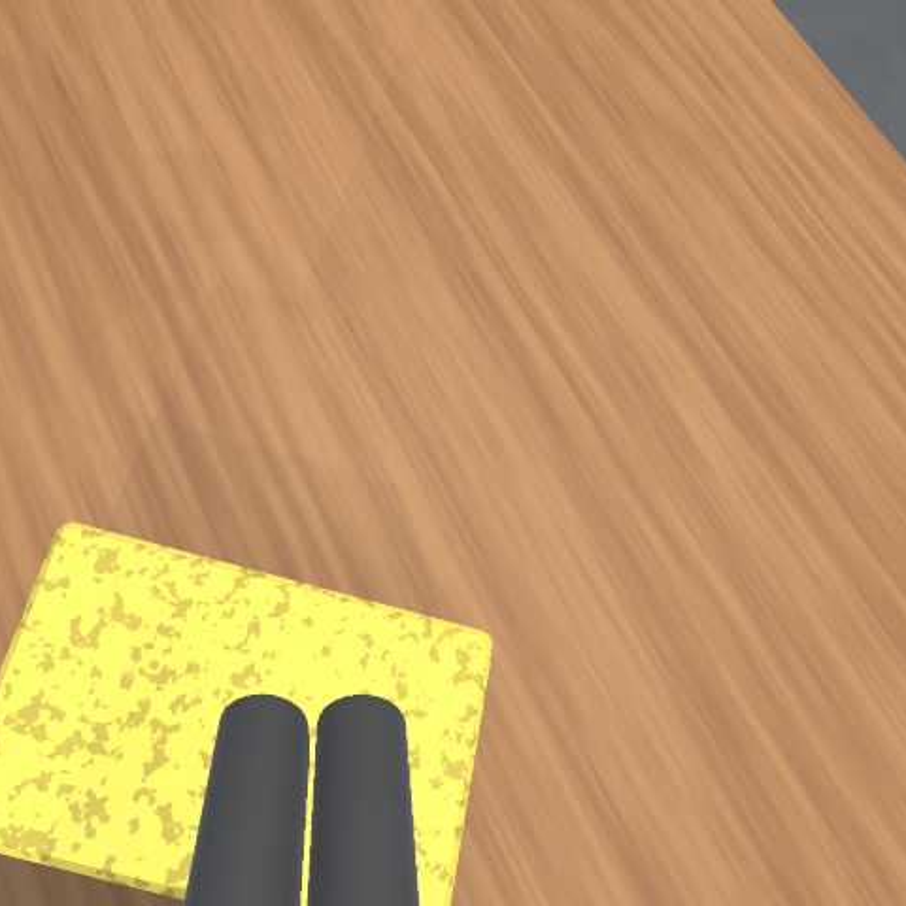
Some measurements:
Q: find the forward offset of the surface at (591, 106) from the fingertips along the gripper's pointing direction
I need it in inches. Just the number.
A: 10.2
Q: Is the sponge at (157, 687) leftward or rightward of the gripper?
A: left
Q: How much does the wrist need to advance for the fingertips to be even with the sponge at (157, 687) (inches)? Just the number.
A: 2.0
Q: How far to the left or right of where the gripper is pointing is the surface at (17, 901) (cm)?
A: left by 7.5
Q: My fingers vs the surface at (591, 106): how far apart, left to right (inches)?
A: right by 3.9
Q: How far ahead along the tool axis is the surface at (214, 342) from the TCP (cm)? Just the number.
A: 15.9
